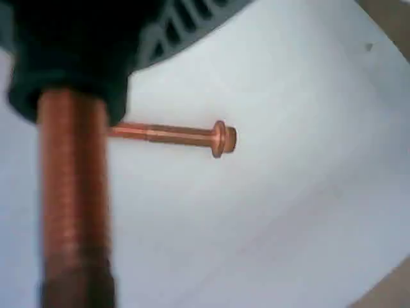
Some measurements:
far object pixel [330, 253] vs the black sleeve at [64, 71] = Pixel [330, 253]
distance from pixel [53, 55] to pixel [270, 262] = 25.2 cm
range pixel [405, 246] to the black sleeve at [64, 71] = 29.7 cm
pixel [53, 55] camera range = 7.4 cm
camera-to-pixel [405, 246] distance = 25.3 cm
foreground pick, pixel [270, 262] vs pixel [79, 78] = Pixel [79, 78]
